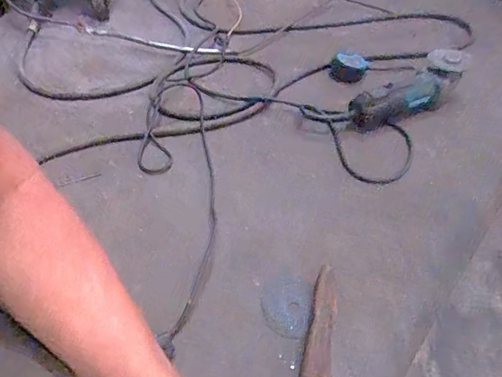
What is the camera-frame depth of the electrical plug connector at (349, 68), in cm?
99.4
